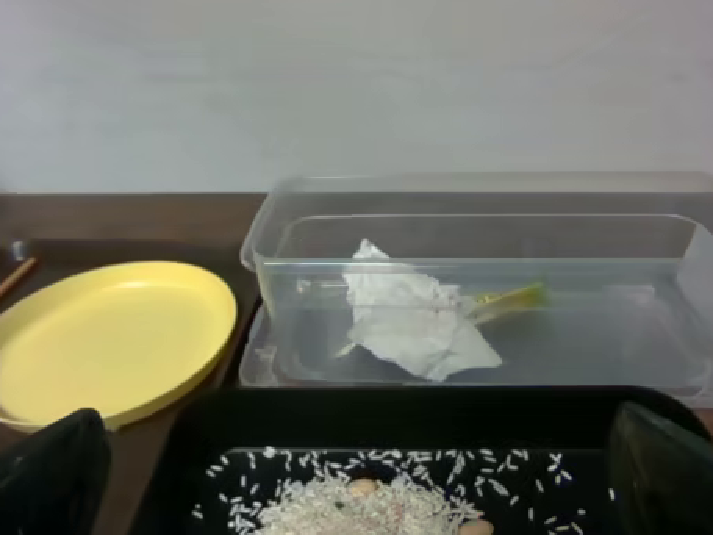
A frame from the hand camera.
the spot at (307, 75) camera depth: 547 mm
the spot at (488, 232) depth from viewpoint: 388 mm
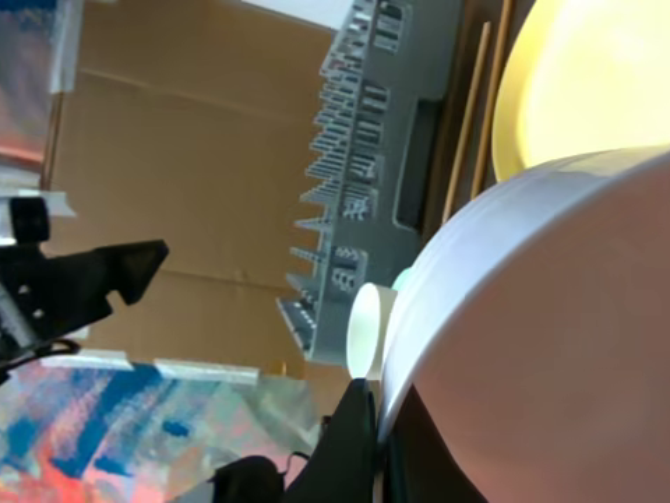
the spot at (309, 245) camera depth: 1051 mm
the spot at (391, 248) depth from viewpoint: 503 mm
